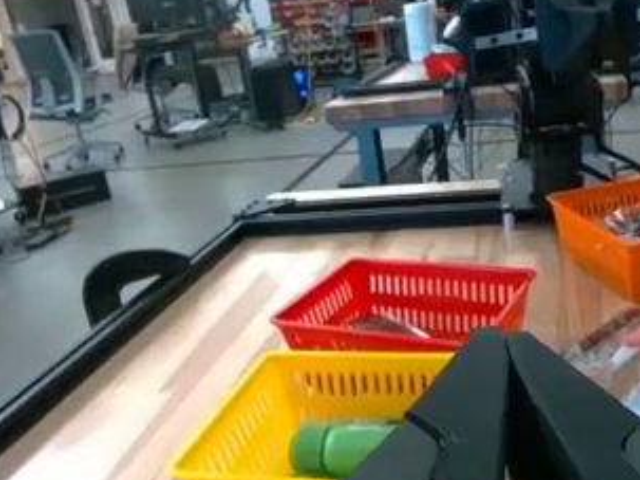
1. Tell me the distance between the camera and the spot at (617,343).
~46.1 centimeters.
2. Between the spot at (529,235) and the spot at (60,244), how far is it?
~373.1 centimeters.
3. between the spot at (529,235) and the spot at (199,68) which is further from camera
The spot at (199,68).
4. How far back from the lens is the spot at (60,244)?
~407.1 centimeters.
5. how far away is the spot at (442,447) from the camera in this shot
~6.6 centimeters.
